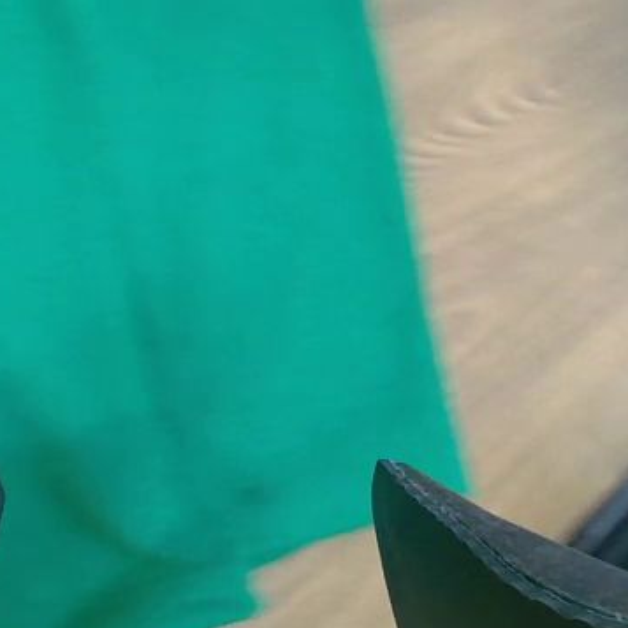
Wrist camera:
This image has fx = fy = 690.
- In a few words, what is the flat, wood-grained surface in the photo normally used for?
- Supporting things placed on it
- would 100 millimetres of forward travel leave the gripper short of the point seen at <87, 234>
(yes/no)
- no
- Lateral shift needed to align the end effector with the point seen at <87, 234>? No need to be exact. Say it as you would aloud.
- thirty millimetres to the left
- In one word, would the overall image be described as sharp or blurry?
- Blurry
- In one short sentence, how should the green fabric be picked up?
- Pinch it gently near an edge and lift it slowly.
